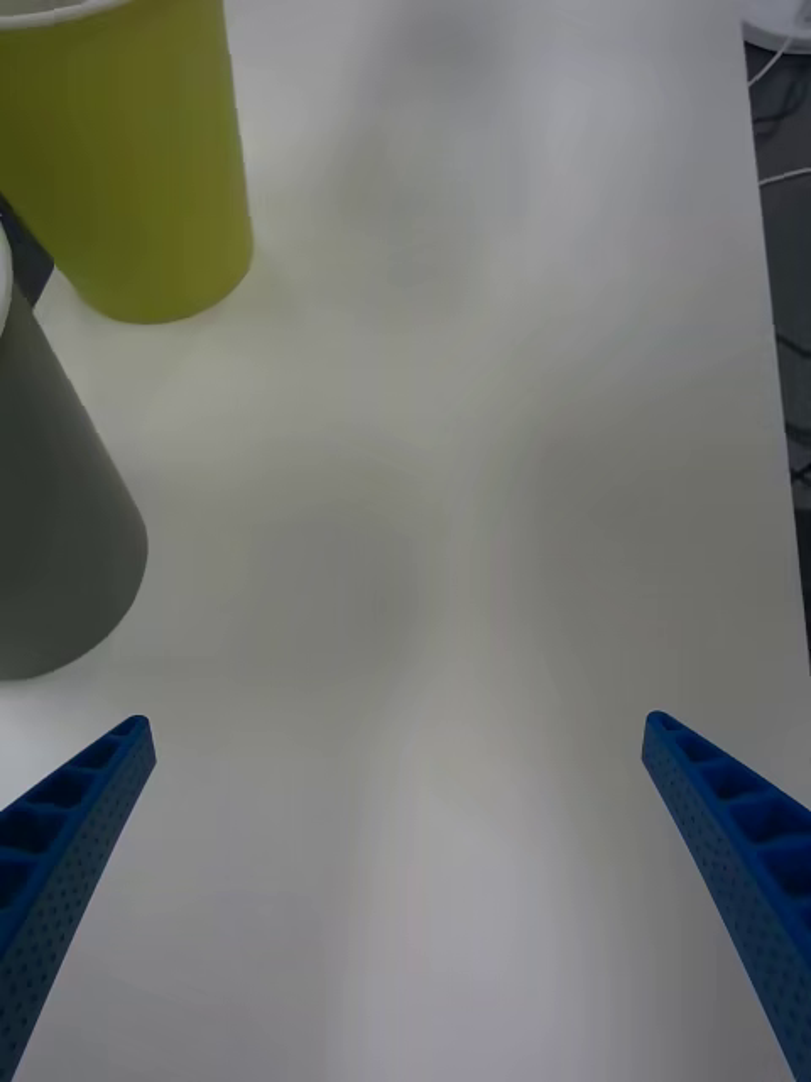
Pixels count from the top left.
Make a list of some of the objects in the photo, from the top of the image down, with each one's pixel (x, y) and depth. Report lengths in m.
1. yellow-green cup: [120, 142], 0.390 m
2. gray cup: [73, 538], 0.337 m

